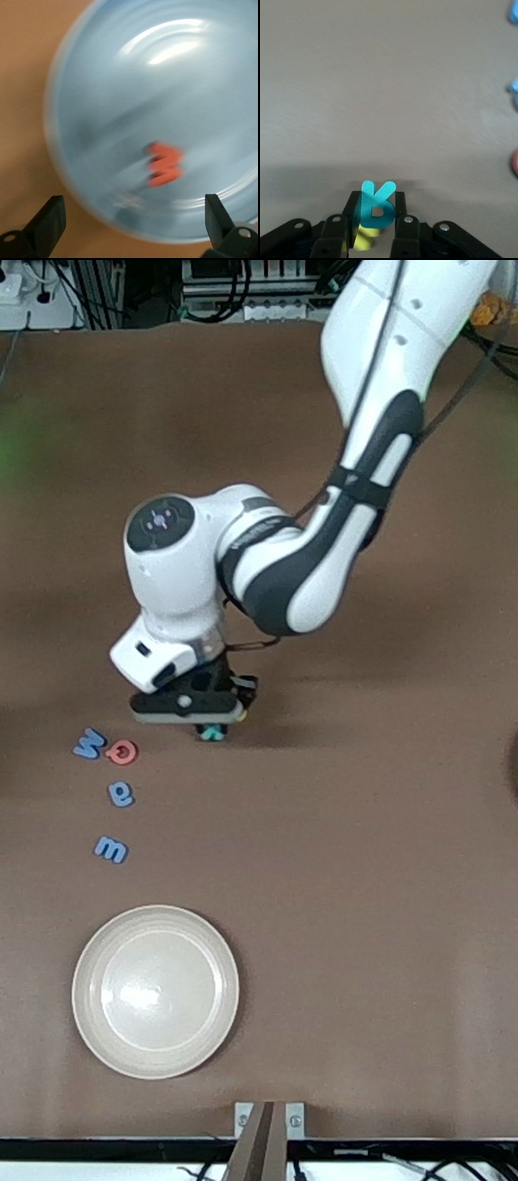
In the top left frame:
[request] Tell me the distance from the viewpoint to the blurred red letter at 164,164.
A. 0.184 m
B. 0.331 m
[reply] A
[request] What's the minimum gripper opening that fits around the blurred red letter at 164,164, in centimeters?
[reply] 2.4 cm
